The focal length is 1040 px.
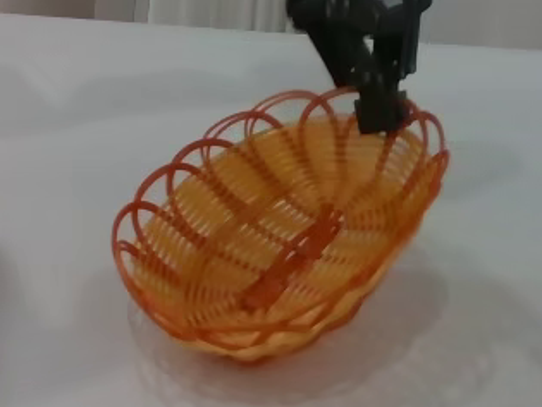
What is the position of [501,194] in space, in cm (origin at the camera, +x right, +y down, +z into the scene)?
(14.0, -0.5, 63.9)

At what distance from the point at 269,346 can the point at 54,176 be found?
0.686 ft

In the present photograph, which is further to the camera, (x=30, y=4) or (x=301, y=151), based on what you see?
(x=30, y=4)

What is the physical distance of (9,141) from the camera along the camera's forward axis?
619 mm

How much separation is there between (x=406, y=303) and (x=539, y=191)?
7.21 inches

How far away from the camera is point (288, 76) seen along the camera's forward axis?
0.787 metres

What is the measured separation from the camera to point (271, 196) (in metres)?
0.527

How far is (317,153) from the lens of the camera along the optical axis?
0.536 metres

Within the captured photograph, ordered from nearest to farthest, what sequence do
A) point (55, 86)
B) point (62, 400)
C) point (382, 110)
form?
point (62, 400)
point (382, 110)
point (55, 86)

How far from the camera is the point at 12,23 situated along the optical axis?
2.696ft

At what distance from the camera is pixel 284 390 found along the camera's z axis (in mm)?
434

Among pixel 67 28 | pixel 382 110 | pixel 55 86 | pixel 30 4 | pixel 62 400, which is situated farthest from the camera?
pixel 30 4

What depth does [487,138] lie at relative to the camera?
2.372 feet

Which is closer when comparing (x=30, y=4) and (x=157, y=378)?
(x=157, y=378)

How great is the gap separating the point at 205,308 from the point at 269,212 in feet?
0.244

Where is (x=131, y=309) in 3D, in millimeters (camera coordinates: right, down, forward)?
(-63, 49, 474)

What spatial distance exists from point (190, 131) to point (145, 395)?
27.7cm

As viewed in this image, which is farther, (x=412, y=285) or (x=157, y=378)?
(x=412, y=285)

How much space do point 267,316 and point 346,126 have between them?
12.1 cm

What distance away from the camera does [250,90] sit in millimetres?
750

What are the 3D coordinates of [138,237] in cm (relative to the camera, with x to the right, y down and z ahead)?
(-6.3, 1.6, 49.4)

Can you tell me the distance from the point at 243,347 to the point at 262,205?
0.116 meters

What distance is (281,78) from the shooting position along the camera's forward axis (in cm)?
78.1
